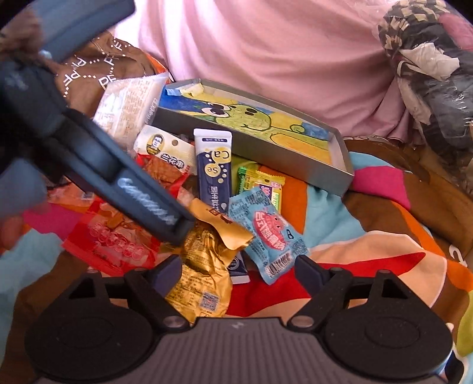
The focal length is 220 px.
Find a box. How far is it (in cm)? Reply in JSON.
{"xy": [283, 132], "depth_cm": 39.4}
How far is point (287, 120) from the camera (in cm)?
44.4
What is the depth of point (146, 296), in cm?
6.8
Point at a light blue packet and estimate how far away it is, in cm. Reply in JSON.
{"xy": [275, 248], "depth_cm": 19.8}
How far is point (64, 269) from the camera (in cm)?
11.9
